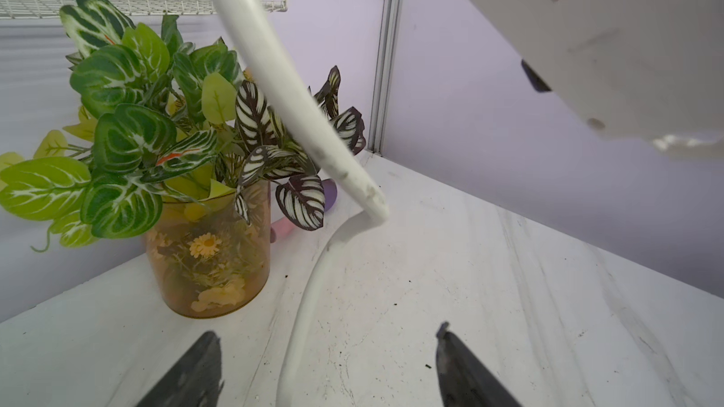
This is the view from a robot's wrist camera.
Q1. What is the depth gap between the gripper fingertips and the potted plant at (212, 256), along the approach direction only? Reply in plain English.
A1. The potted plant at (212, 256) lies ahead of the gripper tips, along the gripper axis, by 193 millimeters.

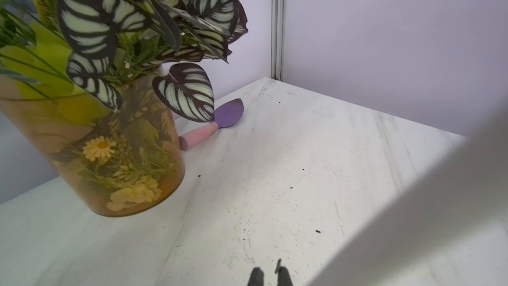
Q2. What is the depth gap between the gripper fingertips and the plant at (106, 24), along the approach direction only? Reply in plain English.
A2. The plant at (106, 24) lies ahead of the gripper tips, along the gripper axis, by 97 millimeters.

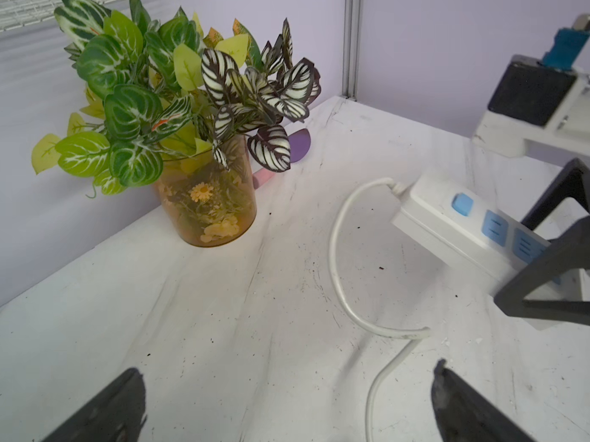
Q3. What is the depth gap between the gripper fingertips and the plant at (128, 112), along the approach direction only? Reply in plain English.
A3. The plant at (128, 112) lies ahead of the gripper tips, along the gripper axis, by 196 millimeters.

